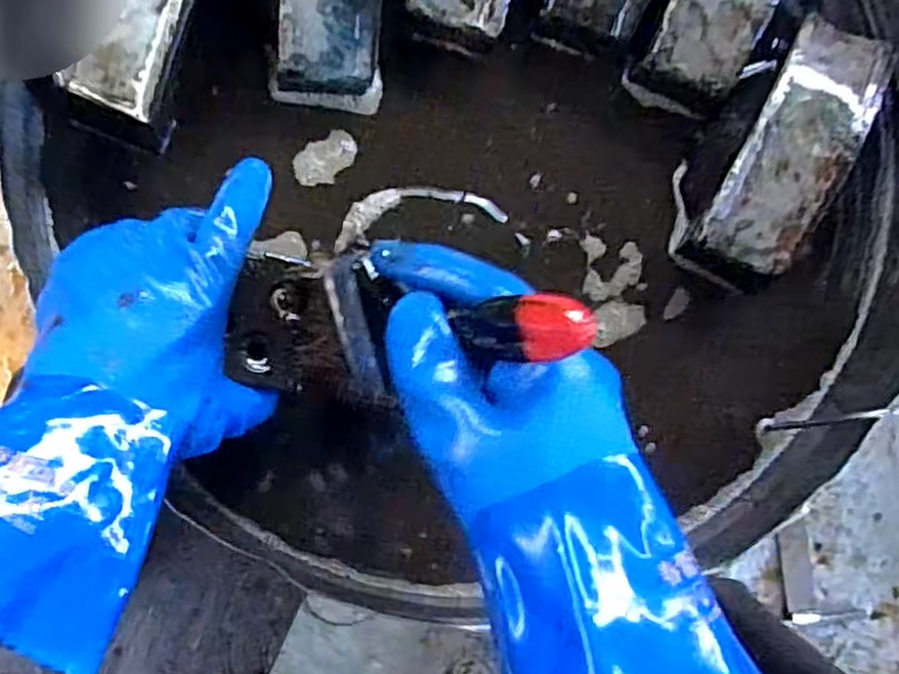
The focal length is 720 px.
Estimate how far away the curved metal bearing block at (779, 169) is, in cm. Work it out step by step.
Edges: (854, 34), (699, 276)
True size ≈ 17.6 cm
Apparent size = √((854 - 699)² + (276 - 34)²) = 287 px
Distance = focal length × true size / apparent size = 720 × 17.6 / 287 = 44.2 cm
